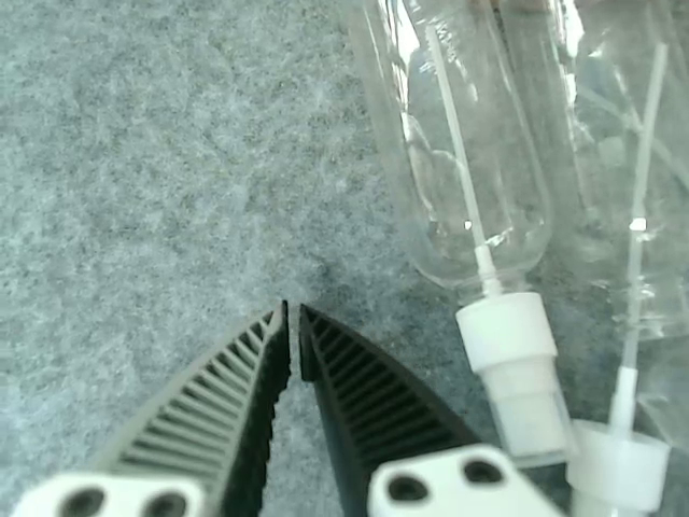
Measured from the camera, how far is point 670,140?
0.144 metres

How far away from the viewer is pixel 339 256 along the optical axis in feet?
0.520

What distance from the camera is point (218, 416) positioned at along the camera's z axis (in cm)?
9.3

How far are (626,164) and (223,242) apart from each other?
0.423 feet

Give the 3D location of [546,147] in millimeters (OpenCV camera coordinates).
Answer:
(64, -38, 153)

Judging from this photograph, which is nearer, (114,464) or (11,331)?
(114,464)

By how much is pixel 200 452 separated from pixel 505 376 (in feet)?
0.253

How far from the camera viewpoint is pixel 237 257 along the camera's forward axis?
16.4cm

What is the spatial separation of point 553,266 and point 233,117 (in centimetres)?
11.7

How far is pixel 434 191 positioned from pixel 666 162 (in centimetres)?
6.8

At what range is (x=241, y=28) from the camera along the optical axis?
17.4 cm

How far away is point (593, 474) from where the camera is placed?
131 mm

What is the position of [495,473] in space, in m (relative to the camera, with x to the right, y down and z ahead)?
(0.025, 0.033, 0.079)

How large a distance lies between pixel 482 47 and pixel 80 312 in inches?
6.27

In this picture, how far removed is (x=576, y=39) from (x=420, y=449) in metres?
0.138

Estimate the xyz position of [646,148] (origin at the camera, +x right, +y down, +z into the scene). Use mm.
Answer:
(91, -36, 146)

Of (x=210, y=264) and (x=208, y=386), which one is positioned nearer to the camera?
(x=208, y=386)

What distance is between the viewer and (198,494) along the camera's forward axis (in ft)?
0.238

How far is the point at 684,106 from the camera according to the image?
146 mm

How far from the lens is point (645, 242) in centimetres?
14.0
